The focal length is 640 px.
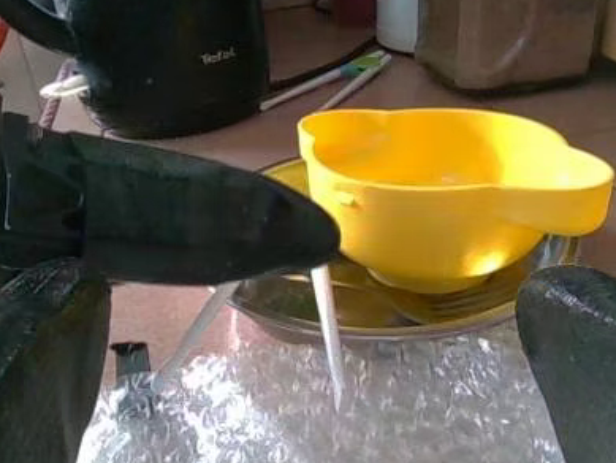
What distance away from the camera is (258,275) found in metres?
0.159

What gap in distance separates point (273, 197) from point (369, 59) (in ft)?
1.459

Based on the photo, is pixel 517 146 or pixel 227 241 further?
pixel 517 146

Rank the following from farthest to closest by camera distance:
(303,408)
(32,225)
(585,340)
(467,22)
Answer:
1. (467,22)
2. (303,408)
3. (32,225)
4. (585,340)

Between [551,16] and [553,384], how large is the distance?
1.372ft

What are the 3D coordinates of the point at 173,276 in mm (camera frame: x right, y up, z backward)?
(-30, -10, -138)

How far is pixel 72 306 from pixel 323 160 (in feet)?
0.774

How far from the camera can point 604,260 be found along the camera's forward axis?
0.948ft

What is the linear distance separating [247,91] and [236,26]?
0.047 m

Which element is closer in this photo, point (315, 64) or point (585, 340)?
point (585, 340)

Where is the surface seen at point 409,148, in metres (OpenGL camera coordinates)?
(0.051, 0.042, -0.321)

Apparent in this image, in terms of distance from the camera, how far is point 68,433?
79 mm

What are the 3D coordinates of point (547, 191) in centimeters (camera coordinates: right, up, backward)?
(8.2, 1.4, -21.7)

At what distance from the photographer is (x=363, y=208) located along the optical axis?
0.237 metres

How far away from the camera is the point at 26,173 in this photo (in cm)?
12.7

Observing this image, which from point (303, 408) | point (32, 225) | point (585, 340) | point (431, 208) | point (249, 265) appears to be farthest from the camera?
point (431, 208)

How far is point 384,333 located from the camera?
20.7 cm

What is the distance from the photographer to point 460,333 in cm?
20.2

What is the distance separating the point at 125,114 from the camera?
1.520ft

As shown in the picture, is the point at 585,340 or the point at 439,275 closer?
the point at 585,340

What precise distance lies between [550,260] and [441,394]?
0.303 ft

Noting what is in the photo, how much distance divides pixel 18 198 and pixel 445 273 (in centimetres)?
16.5

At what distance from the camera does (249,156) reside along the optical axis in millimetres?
431
